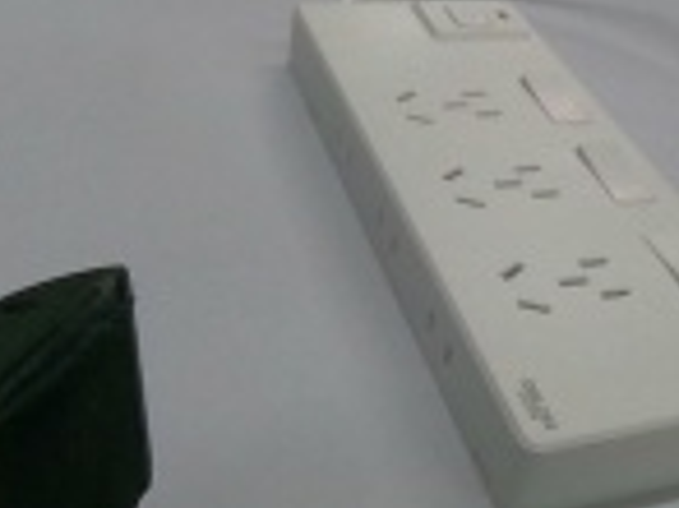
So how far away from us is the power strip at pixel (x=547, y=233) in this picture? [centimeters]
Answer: 26.6 cm
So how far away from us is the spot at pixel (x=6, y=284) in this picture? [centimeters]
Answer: 27.4 cm
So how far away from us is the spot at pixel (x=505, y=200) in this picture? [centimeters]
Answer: 27.6 cm
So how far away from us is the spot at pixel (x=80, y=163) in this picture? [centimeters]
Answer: 31.9 cm
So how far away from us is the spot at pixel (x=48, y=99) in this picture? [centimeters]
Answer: 34.5 cm
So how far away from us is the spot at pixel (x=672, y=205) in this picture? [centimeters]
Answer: 28.3 cm
